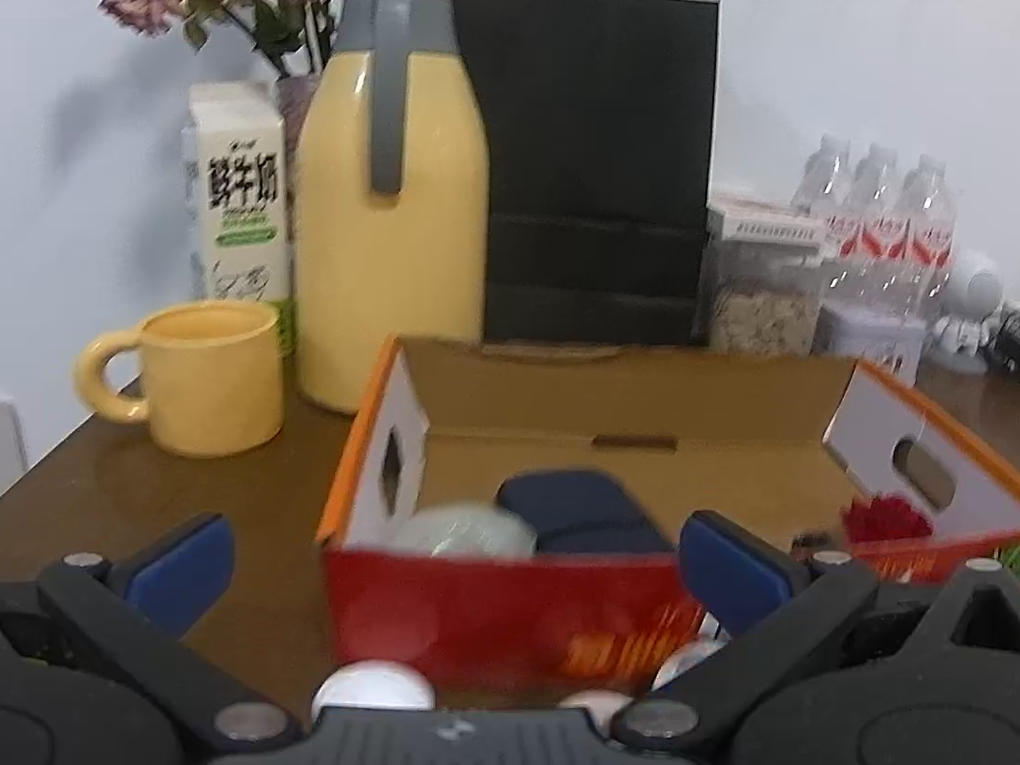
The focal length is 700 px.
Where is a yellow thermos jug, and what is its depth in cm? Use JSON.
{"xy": [392, 189], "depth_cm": 42.9}
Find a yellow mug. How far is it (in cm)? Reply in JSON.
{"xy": [209, 358], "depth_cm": 40.4}
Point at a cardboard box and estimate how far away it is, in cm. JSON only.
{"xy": [767, 443], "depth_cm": 45.9}
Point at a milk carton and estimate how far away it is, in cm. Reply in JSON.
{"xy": [235, 164], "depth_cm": 52.9}
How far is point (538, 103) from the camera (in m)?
0.56
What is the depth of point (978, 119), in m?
0.62
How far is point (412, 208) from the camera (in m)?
0.45
